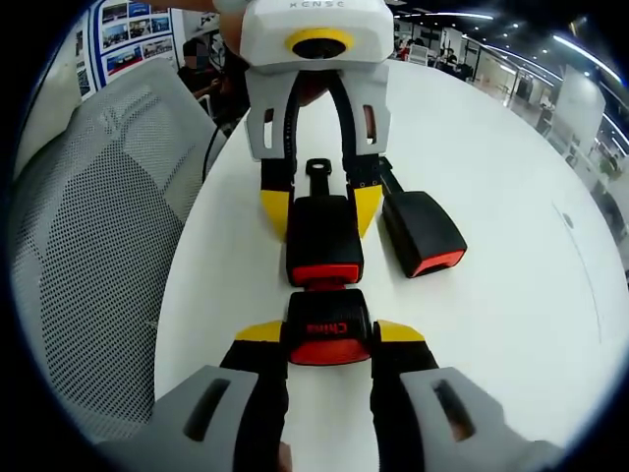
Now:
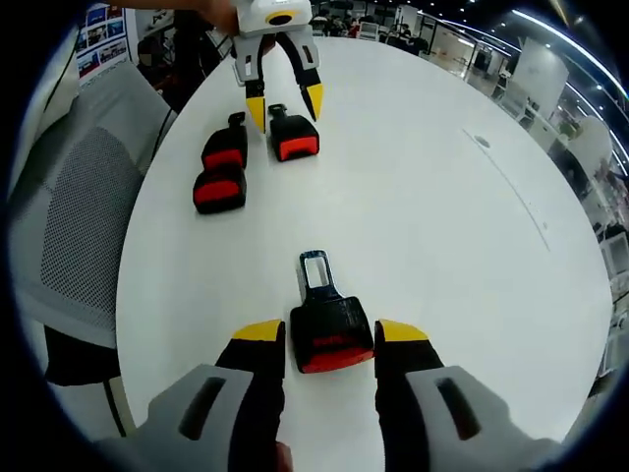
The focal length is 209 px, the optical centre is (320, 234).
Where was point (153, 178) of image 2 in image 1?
[189, 240]
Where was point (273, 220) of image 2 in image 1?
hidden
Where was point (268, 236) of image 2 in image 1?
hidden
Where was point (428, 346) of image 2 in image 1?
on the gripper
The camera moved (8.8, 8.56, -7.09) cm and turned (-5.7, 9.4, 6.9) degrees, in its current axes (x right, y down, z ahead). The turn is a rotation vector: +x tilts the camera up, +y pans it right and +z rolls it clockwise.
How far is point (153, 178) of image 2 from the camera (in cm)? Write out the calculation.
Match in image 1: (189, 240)
Lens distortion: too large to triangulate
Depth ≈ 21.8 cm
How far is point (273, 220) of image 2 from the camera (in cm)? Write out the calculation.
Match in image 1: hidden, so can't triangulate
Depth ≈ 19.1 cm
